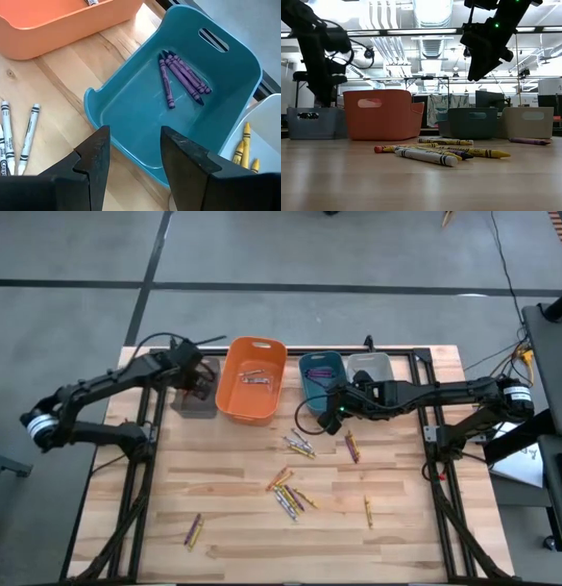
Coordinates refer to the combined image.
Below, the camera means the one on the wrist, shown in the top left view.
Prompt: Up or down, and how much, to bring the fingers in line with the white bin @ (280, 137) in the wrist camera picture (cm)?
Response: down by 8.1 centimeters

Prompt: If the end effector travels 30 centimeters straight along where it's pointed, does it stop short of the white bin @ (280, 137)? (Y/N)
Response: N

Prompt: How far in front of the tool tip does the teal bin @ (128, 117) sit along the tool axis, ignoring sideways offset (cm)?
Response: 14.7 centimeters

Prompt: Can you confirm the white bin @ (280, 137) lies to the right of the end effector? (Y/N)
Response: Y

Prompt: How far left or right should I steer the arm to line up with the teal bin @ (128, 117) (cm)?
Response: left by 0.1 centimeters

